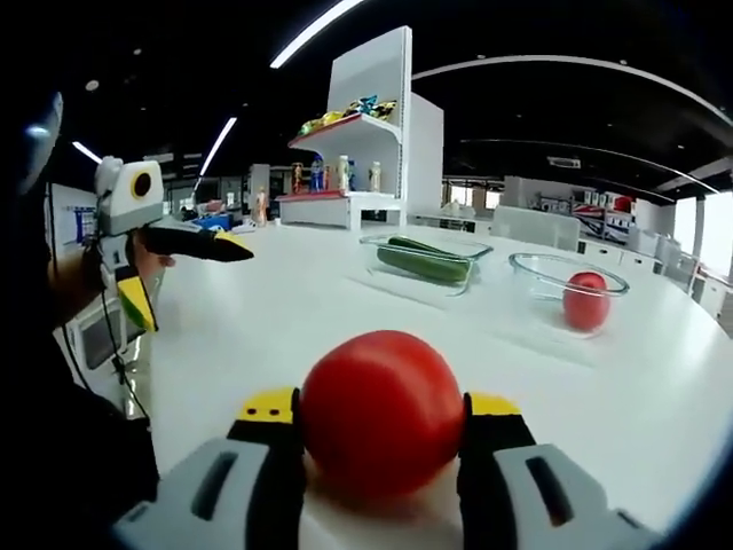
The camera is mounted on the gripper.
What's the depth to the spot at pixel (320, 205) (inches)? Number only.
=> 45
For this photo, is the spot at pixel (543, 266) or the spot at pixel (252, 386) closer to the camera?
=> spot at pixel (252, 386)
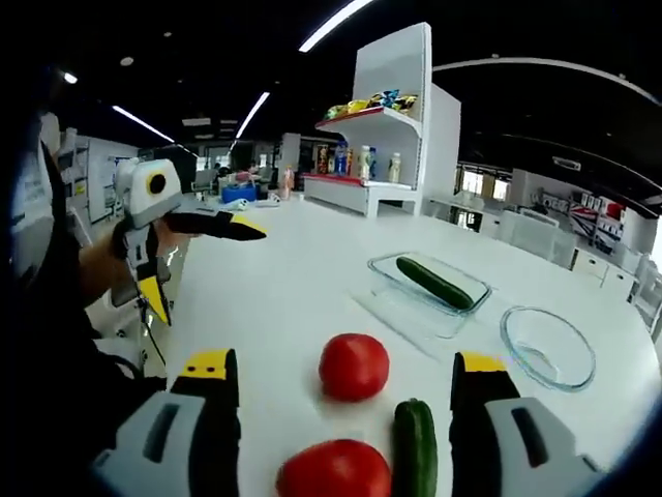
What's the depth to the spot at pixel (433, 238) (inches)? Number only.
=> 30
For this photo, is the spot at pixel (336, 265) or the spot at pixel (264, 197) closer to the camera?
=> spot at pixel (336, 265)
